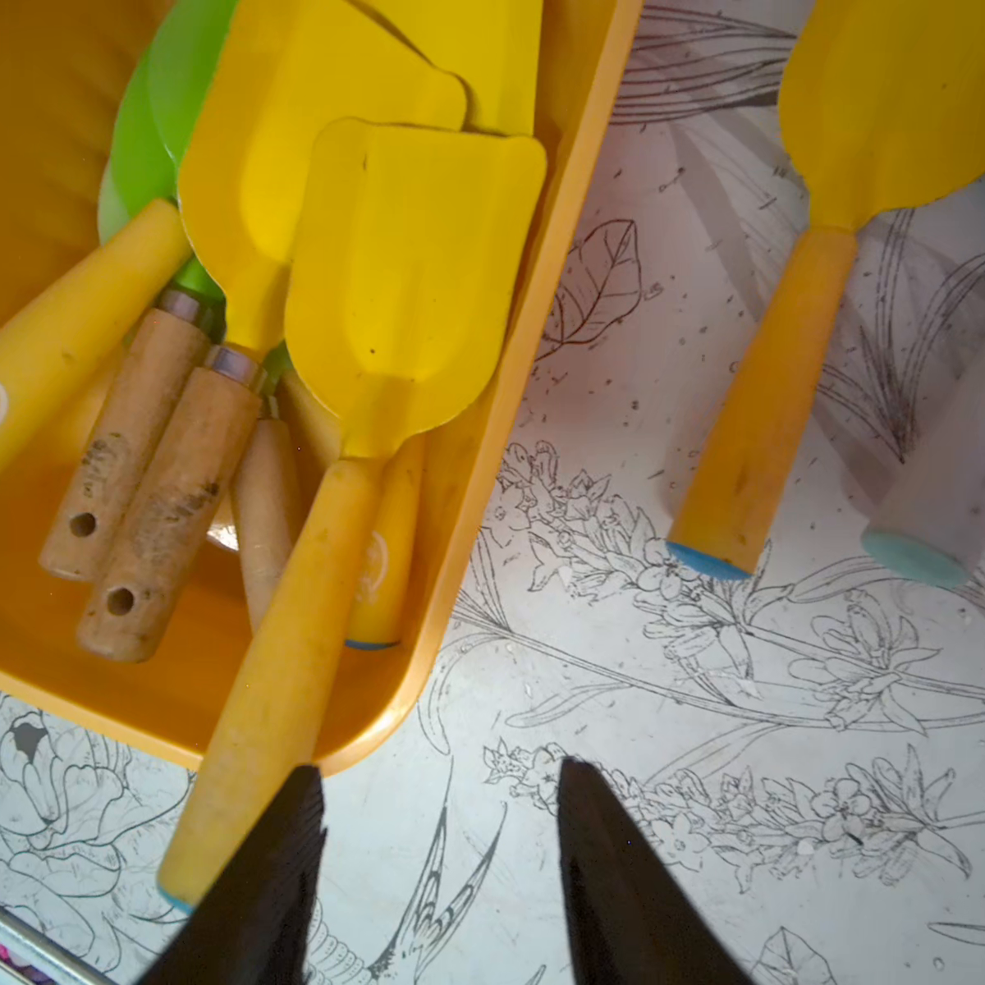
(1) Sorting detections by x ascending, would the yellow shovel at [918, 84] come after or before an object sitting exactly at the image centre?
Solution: after
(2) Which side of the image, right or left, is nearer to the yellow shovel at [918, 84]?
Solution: right
